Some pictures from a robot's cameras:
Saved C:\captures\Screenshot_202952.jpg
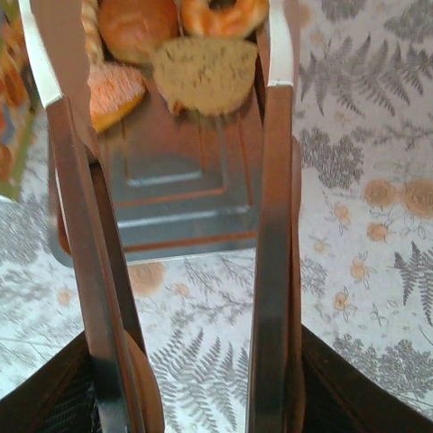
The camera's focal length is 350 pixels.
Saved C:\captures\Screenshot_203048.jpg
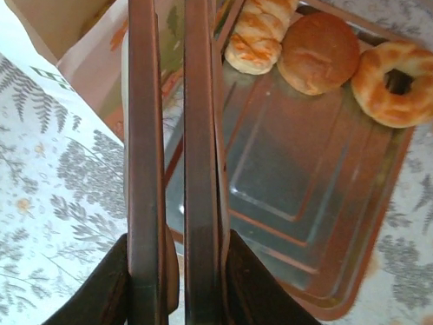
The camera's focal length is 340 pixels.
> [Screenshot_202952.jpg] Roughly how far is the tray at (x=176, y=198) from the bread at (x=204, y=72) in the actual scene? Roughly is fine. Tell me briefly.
Around 140 millimeters, point to point.
